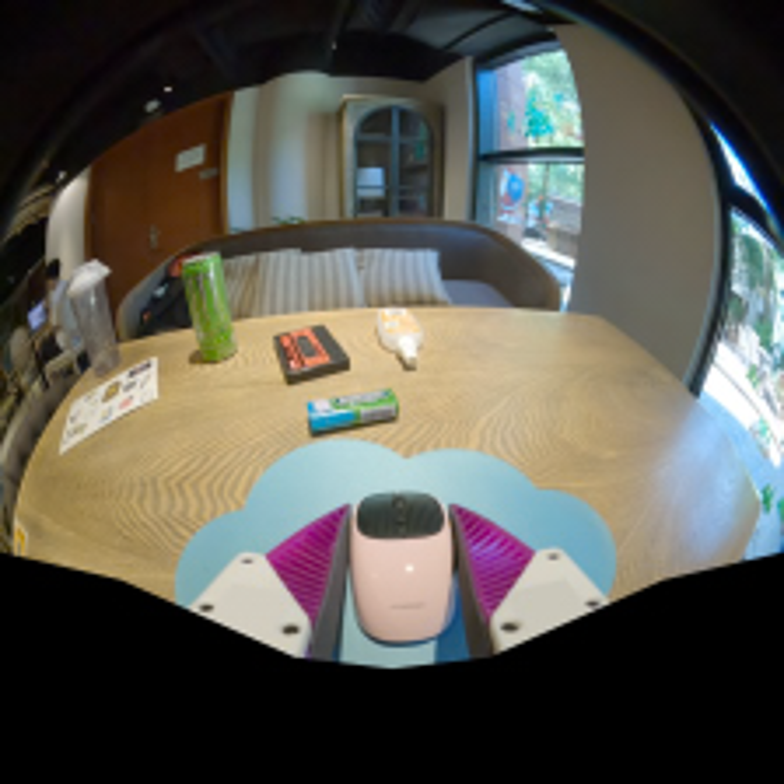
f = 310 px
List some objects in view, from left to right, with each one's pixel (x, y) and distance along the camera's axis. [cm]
- green can: [204, 285], 32.0 cm
- striped cushion: [243, 271], 115.9 cm
- striped cushion: [281, 274], 108.1 cm
- black red cassette tape: [309, 351], 37.2 cm
- blue cloud-shaped mat: [320, 477], 23.1 cm
- striped cushion: [334, 285], 107.8 cm
- blue green toothpaste box: [372, 407], 27.6 cm
- glass door cabinet: [390, 148], 185.5 cm
- striped cushion: [393, 278], 111.3 cm
- clear plastic bottle: [400, 330], 40.2 cm
- brown sofa: [481, 267], 134.4 cm

